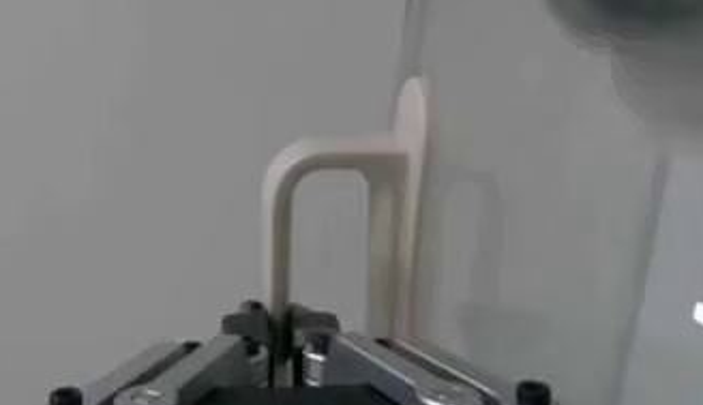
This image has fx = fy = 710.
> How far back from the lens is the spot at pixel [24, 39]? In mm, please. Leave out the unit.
542
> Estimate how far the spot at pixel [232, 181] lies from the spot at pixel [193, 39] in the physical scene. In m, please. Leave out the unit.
0.123
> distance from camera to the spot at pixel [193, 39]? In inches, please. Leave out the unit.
21.7
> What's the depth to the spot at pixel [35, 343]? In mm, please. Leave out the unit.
619
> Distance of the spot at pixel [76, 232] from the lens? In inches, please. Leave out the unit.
23.3
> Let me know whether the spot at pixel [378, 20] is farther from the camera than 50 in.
nope
